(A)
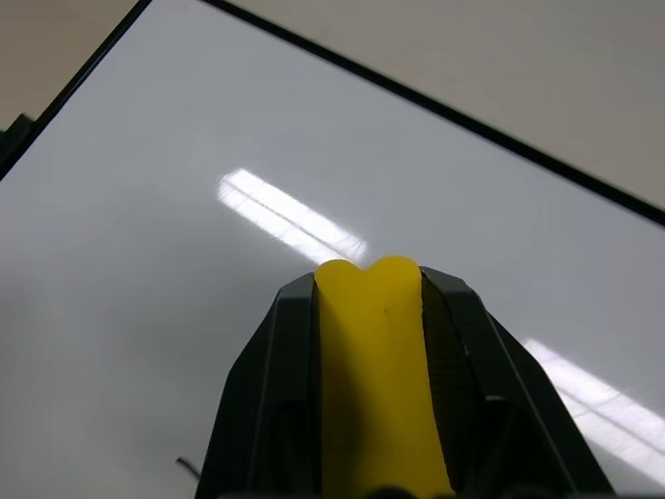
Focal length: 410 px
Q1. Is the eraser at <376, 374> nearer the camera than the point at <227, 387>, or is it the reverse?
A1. point at <227, 387>

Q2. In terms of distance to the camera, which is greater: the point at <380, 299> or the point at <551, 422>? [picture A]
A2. point at <380, 299>

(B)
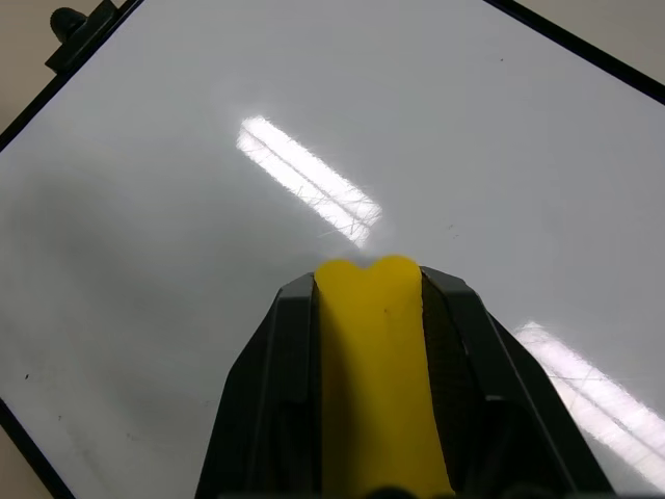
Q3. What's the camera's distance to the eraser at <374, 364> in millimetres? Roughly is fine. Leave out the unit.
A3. 87

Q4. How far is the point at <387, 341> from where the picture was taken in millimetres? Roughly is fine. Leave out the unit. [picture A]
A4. 89

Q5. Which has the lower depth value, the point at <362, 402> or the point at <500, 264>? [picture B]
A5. point at <362, 402>

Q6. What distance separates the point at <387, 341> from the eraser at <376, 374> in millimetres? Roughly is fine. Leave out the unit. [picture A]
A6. 7

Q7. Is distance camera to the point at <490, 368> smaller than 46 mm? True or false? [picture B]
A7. false

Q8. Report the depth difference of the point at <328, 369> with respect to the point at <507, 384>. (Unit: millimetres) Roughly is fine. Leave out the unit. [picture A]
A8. 24

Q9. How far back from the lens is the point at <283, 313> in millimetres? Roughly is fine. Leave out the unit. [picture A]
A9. 77

